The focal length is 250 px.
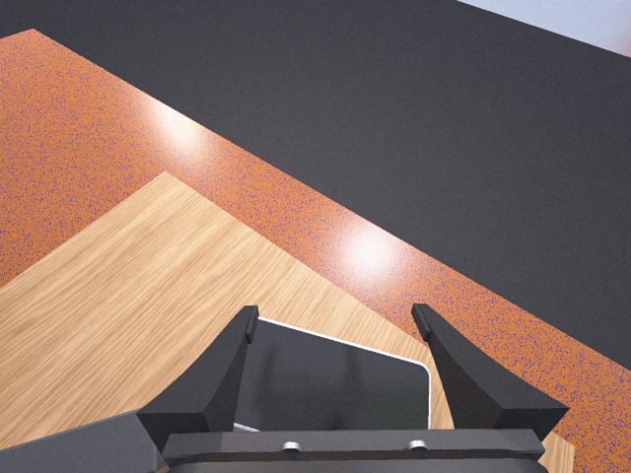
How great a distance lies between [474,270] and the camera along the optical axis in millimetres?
1301

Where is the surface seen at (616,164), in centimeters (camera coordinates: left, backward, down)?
(-213.1, -180.0, -51.3)

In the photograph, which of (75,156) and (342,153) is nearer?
(75,156)

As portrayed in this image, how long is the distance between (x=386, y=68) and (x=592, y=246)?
6.342 ft

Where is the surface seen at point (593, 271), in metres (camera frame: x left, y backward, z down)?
(-1.474, -1.352, 0.186)

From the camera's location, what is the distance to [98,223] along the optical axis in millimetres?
246

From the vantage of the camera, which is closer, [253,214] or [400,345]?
[400,345]

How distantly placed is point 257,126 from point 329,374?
5.844 ft

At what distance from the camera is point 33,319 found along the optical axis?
0.659 feet

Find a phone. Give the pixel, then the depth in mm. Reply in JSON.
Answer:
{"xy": [327, 384], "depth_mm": 187}

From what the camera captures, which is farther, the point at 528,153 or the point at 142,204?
the point at 528,153

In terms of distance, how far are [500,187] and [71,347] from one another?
198.8 cm

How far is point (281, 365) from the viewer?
0.627ft

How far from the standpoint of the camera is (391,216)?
1.429m

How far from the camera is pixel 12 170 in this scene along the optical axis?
0.887 ft

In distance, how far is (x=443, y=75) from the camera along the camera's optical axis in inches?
86.95

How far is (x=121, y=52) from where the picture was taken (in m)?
2.010

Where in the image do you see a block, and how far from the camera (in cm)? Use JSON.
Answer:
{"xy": [88, 449], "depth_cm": 14.2}

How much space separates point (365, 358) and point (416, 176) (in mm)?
1586
